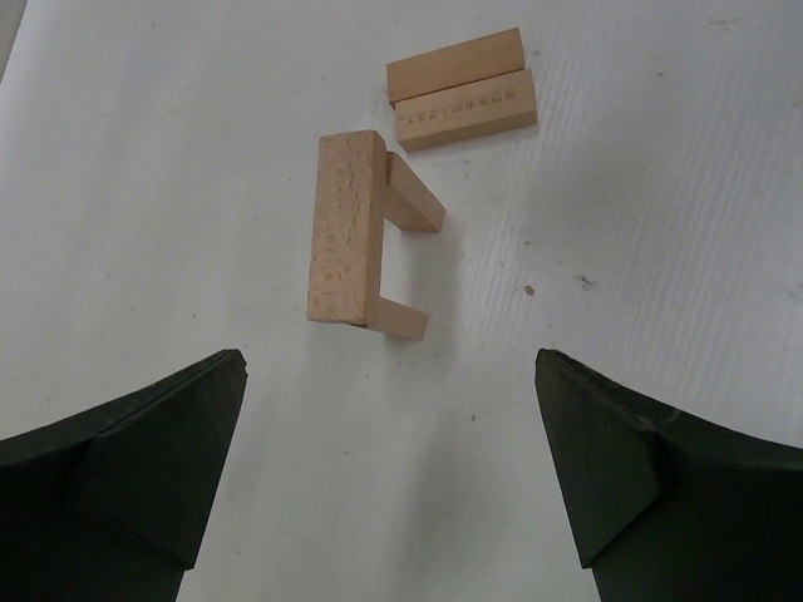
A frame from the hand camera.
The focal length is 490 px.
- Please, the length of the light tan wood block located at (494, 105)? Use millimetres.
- It measures roughly 75 mm.
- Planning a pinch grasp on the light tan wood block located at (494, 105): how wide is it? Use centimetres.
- That'd be about 2.7 cm.
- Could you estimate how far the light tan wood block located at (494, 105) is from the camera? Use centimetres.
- Estimated at 25.2 cm.
